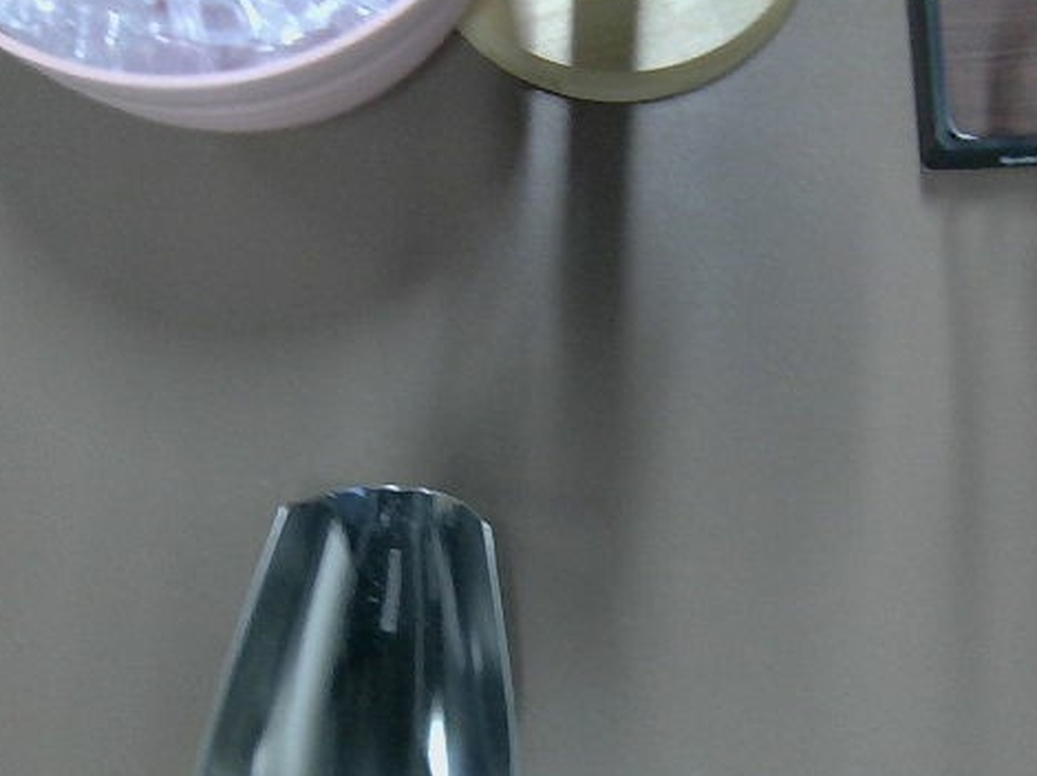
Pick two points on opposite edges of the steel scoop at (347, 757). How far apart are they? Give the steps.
True size ≈ 9.5 cm
Edge pixels: (201, 757), (512, 757)
Size in the image = 512 - 201 = 311 px
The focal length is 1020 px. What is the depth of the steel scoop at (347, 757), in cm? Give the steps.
Depth = focal length · true size / size in the image = 1020 · 9.5 / 311 = 31.2 cm
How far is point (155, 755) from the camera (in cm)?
34.8
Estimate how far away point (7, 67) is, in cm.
37.7
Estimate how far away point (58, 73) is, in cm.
28.5
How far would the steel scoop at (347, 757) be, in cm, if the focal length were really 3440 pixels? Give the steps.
Depth = focal length · true size / size in the image = 3440 · 9.5 / 311 = 105.1 cm
